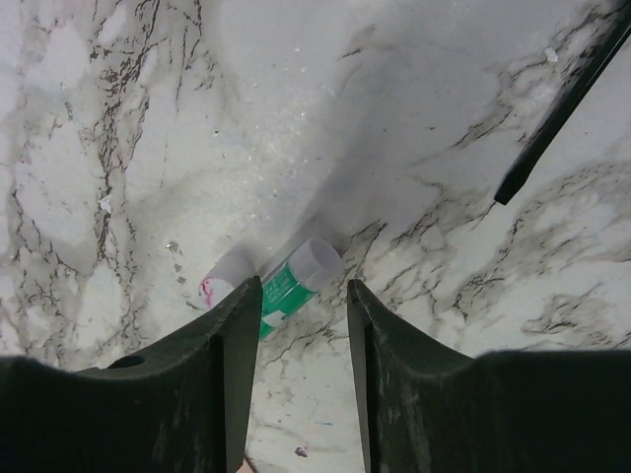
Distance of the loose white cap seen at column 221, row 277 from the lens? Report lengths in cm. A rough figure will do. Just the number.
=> 17
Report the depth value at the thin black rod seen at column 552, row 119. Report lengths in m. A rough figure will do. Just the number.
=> 0.13
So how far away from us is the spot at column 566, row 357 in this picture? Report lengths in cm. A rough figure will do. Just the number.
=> 3
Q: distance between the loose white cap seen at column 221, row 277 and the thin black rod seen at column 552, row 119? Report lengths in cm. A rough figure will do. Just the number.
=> 14
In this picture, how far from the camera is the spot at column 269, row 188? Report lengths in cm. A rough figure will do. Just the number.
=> 16
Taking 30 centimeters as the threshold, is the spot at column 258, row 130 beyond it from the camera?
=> no
